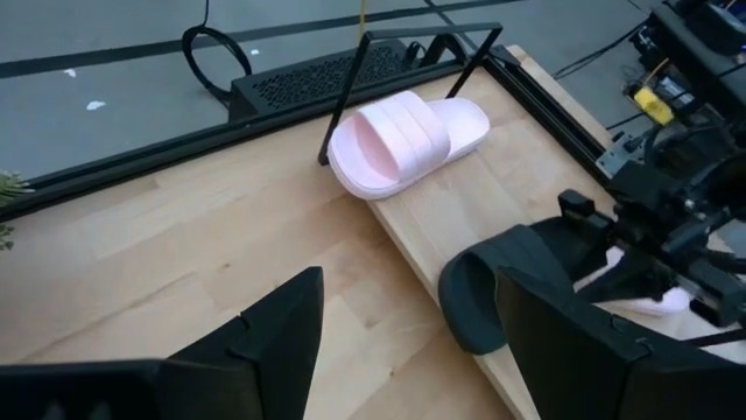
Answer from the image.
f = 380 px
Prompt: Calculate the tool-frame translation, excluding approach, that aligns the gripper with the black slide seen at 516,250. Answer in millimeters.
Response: Right 128 mm; down 105 mm.

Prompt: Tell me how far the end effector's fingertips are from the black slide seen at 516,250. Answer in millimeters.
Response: Approximately 293 mm.

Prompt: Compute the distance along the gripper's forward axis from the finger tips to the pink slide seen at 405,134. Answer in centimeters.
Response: Approximately 29.1 cm.

